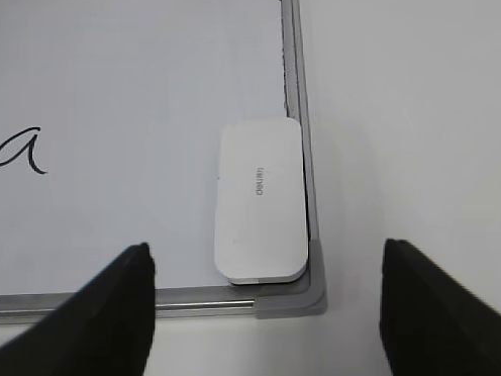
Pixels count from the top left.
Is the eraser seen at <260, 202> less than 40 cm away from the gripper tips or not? yep
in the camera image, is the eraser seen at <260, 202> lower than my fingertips nope
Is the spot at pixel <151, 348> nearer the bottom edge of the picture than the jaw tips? yep
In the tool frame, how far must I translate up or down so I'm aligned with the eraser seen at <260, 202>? down: 9.2 cm
